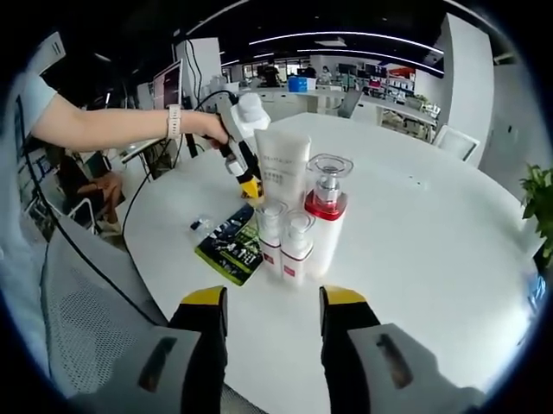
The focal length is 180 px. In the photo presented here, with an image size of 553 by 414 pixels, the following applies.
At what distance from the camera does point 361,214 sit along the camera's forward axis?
32.8 centimetres

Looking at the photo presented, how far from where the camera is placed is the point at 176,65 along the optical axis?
41.2 cm

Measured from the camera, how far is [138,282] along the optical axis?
0.778 ft

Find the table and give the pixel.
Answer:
(432,224)

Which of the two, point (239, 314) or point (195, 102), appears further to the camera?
point (195, 102)

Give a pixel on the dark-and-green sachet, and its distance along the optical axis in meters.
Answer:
(229,246), 0.289 meters

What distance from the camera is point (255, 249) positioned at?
0.281 meters

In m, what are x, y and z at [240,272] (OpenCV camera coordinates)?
(-0.049, 0.097, 0.251)

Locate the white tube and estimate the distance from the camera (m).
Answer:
(283, 164), 0.168 m

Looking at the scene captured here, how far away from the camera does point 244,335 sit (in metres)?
0.181

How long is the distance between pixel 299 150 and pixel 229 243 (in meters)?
0.203

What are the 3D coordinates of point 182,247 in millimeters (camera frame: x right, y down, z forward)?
(-166, 73, 295)

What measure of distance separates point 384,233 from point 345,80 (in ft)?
18.173

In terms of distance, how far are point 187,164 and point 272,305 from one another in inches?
21.45

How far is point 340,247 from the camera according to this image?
0.274 meters

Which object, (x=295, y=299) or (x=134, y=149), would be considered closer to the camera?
(x=295, y=299)

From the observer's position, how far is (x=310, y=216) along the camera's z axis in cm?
16.5

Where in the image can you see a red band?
(327, 211)

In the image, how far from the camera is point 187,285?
0.774 feet

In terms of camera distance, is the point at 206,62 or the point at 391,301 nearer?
the point at 391,301

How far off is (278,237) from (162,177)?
52.3cm
